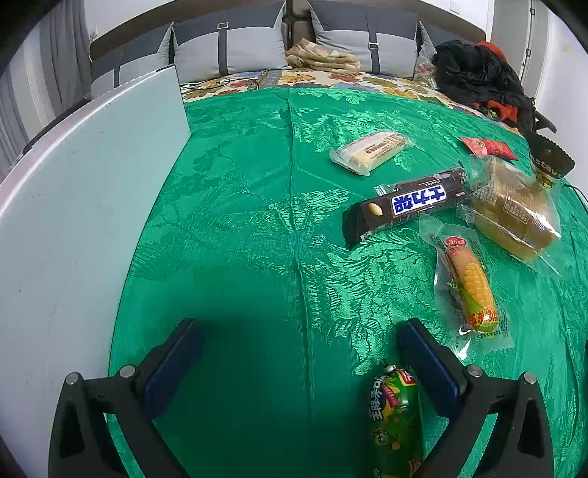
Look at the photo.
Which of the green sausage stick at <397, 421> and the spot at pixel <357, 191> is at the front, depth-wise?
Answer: green sausage stick at <397, 421>
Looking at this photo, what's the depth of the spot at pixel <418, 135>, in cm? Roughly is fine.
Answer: 26
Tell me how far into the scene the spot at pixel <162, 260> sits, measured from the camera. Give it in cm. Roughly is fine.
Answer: 14
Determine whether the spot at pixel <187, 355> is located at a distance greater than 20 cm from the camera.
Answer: No.
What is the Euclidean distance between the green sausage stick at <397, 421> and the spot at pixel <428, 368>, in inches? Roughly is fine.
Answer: 1
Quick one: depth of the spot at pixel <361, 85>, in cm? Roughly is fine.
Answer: 67
